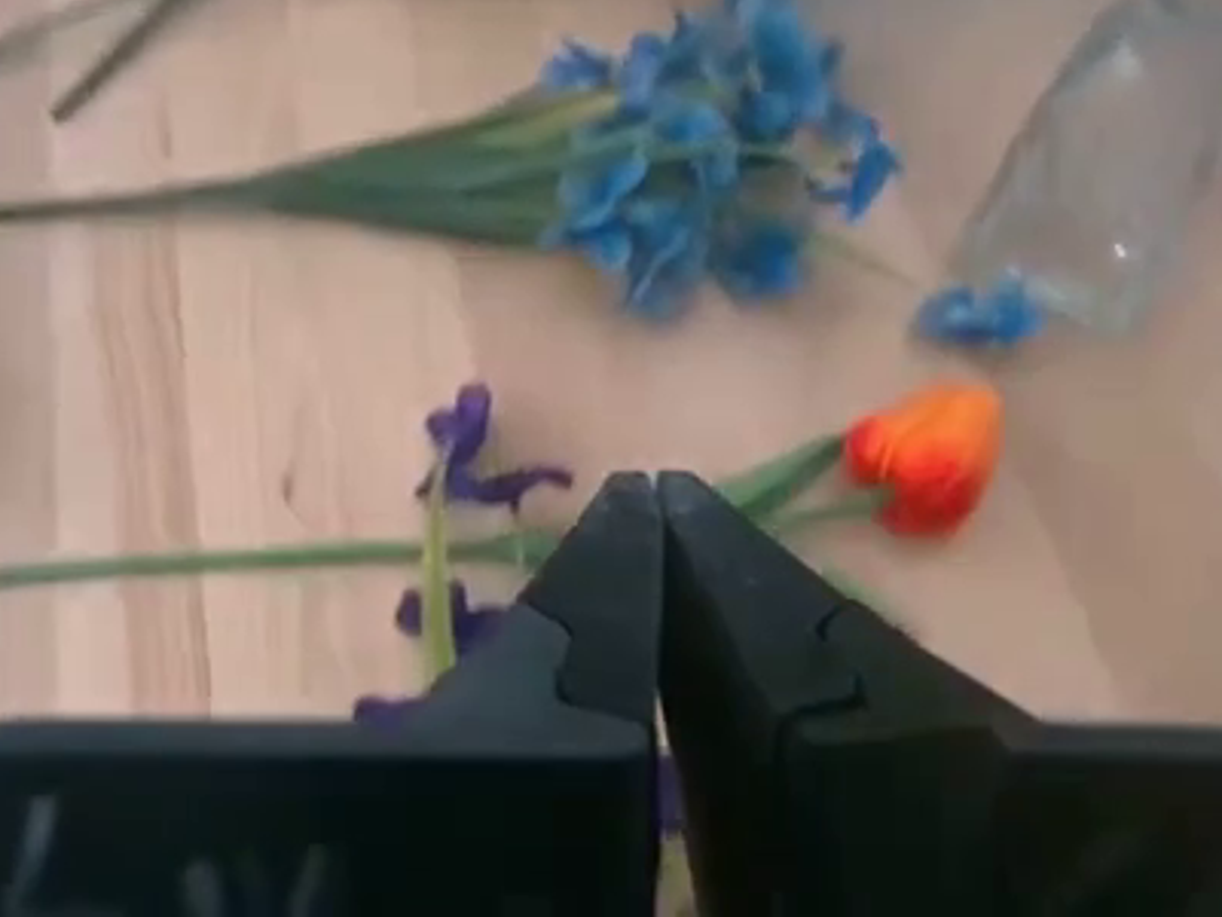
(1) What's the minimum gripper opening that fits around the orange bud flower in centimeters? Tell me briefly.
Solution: Something like 3.7 cm.
